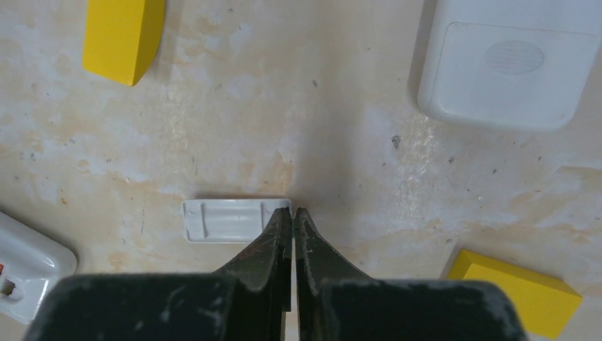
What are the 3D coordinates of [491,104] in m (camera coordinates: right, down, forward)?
(0.070, -0.025, 0.111)

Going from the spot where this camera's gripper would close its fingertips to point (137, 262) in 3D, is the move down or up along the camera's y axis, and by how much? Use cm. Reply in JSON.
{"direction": "down", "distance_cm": 3.2}

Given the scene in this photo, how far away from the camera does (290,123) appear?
14.2 centimetres

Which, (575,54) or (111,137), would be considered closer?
(575,54)

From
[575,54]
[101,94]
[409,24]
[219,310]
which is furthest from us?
[101,94]

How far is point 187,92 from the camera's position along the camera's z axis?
14.5 cm

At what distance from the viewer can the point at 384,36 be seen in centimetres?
12.6

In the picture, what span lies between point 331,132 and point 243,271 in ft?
0.268

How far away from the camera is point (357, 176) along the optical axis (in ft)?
0.473

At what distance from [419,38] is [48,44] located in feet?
0.570

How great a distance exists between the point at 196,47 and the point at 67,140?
8.9cm

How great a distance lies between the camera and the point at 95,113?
6.10 inches

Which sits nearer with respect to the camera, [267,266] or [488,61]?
[267,266]

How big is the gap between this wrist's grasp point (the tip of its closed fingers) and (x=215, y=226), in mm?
42

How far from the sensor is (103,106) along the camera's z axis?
15.3cm

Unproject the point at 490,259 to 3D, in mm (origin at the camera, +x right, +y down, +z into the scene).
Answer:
(89, 41, 143)

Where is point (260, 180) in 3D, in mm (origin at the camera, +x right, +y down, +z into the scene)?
(-20, 4, 152)

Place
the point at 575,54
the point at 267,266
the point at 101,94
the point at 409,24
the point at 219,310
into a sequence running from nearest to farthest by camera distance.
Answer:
the point at 219,310
the point at 267,266
the point at 575,54
the point at 409,24
the point at 101,94

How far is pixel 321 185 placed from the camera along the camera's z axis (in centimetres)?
14.8

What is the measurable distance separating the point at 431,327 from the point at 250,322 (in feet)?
0.090

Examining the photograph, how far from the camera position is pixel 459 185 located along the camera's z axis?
0.454ft

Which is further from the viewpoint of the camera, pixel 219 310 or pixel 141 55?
pixel 141 55

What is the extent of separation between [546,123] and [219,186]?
5.53 inches

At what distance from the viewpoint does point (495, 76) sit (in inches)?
4.27

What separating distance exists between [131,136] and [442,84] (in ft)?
0.478

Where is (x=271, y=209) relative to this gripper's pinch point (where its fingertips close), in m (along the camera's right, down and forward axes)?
(-0.011, -0.002, 0.003)

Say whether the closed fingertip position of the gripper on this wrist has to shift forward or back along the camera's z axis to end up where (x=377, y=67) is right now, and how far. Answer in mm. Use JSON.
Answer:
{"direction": "back", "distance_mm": 19}
